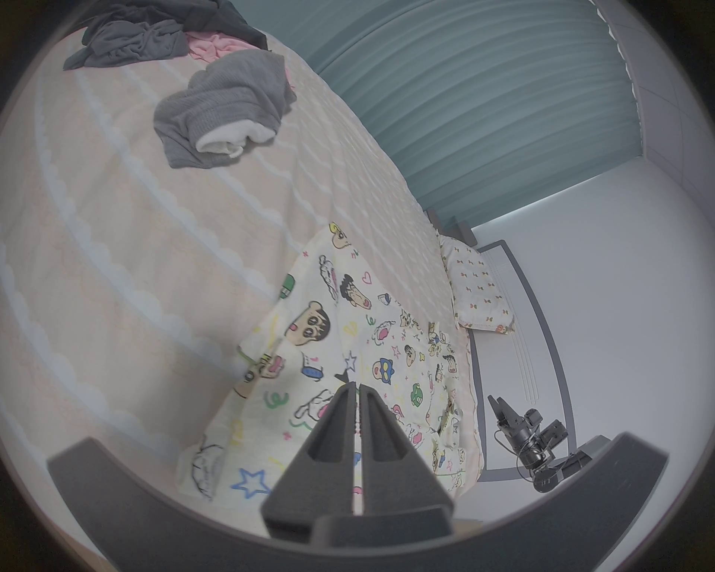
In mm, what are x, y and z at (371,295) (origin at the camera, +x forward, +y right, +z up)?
(316, 26, -15)

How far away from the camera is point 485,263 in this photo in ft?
3.92

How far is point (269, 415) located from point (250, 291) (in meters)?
0.11

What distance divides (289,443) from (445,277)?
1.00 m

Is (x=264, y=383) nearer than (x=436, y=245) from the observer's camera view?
Yes

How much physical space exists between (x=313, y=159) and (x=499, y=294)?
1164mm

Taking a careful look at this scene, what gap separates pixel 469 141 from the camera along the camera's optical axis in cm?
102.6

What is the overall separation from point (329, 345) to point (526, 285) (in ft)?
4.45

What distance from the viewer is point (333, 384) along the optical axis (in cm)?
16.3

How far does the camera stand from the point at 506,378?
2.517 feet

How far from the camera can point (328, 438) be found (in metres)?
0.06

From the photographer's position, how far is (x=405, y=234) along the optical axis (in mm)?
631

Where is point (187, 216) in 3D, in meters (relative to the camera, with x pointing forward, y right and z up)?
(0.134, -0.152, 0.063)

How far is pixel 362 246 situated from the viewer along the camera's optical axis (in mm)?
358

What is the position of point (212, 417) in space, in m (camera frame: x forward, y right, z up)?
(0.102, -0.104, -0.095)

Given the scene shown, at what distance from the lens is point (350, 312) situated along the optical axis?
0.26 metres

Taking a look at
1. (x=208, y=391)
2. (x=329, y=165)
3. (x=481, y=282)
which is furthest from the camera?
(x=481, y=282)

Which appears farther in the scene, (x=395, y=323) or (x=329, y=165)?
(x=329, y=165)

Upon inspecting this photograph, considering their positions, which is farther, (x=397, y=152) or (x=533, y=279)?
(x=397, y=152)

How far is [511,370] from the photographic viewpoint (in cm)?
77.4

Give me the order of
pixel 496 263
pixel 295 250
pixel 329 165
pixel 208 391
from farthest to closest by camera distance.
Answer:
1. pixel 496 263
2. pixel 329 165
3. pixel 295 250
4. pixel 208 391

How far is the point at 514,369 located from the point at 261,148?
126.0 centimetres

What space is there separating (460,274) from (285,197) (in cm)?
101.8
